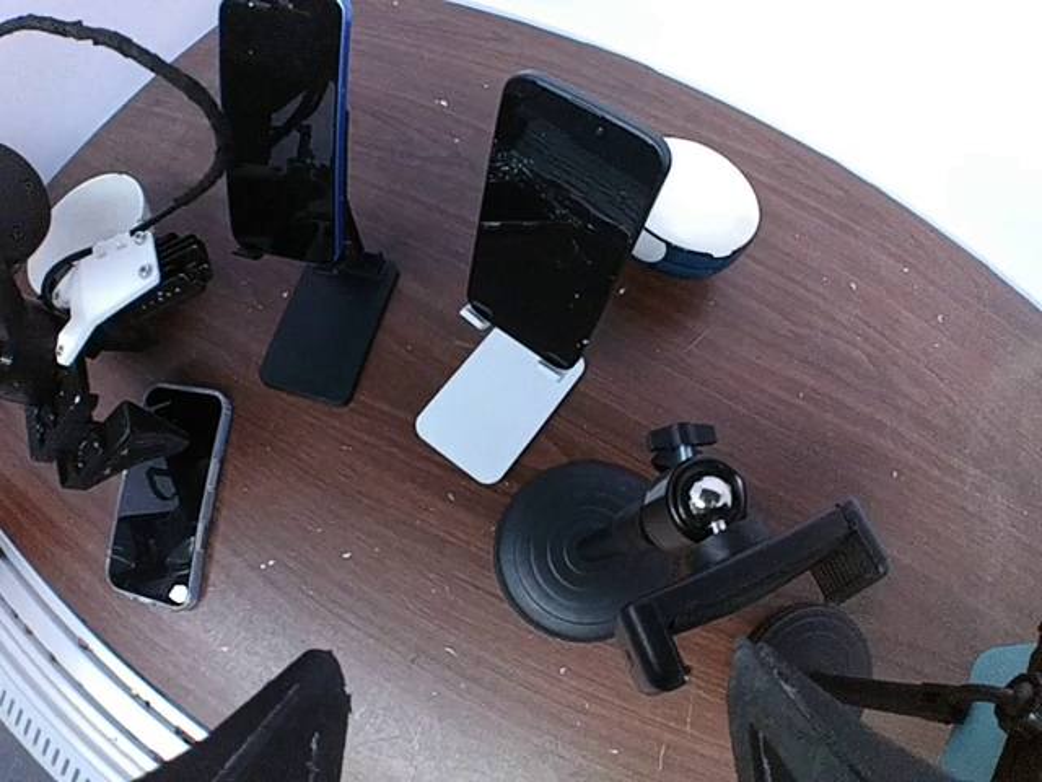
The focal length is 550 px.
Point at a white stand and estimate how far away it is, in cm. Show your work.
Location: (500, 398)
Edge pixels: (461, 367), (539, 428)
Apparent span = sqrt((539 - 461)^2 + (428 - 367)^2) = 99 px
Real span ≈ 6.6 cm
Depth = focal length * real span / apparent span = 550 * 6.6 / 99 = 36.7 cm
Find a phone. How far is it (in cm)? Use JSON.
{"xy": [165, 509], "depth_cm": 30.6}
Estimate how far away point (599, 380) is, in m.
0.378
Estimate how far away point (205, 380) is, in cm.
35.1
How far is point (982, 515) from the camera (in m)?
0.366
